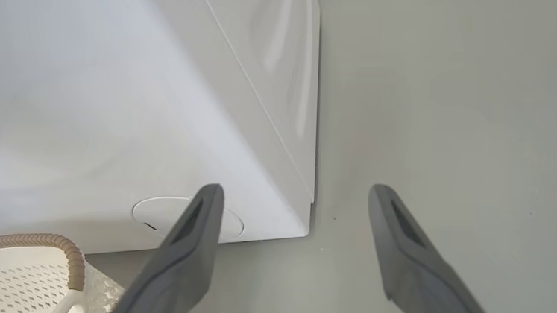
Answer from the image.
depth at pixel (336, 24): 55.6 cm.
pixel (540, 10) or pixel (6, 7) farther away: Pixel (540, 10).
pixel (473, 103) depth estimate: 39.4 cm.
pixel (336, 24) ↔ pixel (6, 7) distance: 47.1 cm.
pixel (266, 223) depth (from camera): 33.0 cm.
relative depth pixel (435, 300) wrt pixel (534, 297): -20.9 cm.
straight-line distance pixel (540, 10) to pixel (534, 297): 35.3 cm.
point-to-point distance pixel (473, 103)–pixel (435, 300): 38.3 cm.
